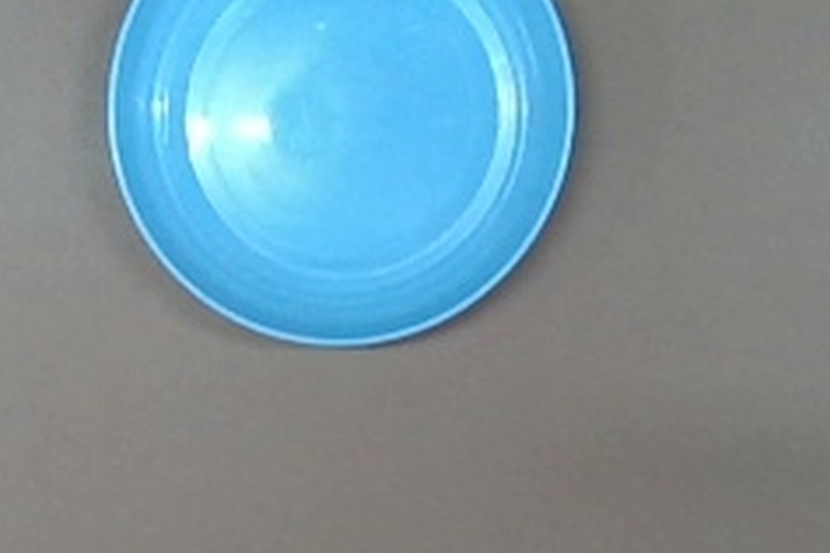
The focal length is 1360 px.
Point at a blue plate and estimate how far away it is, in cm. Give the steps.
Position in the image: (344, 78)
Edges: (110, 108), (572, 108)
Apparent size = 572 - 110 = 462 px
Real size ≈ 19.9 cm
Distance from the camera = focal length * real size / apparent size = 1360 * 19.9 / 462 = 58.6 cm
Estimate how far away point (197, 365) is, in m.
0.62
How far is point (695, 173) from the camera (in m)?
0.60
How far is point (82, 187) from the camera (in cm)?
61.3
